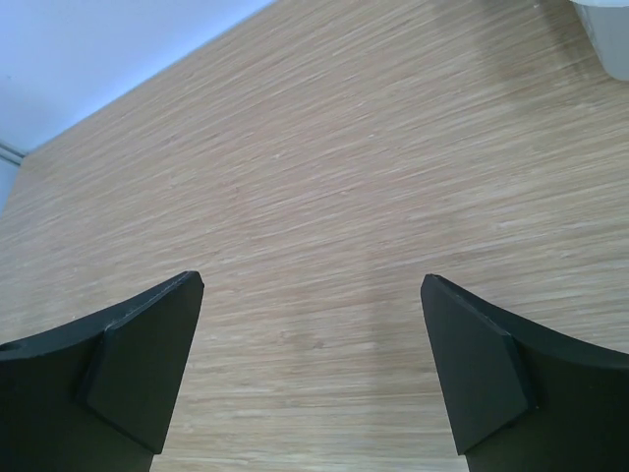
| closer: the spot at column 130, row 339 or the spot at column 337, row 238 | The spot at column 130, row 339 |
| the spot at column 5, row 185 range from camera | 32.2 inches |
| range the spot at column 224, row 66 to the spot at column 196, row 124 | 3.6 inches |
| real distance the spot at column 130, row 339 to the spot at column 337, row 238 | 9.1 inches |
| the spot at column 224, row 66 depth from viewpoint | 20.2 inches |
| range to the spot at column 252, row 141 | 16.6 inches |
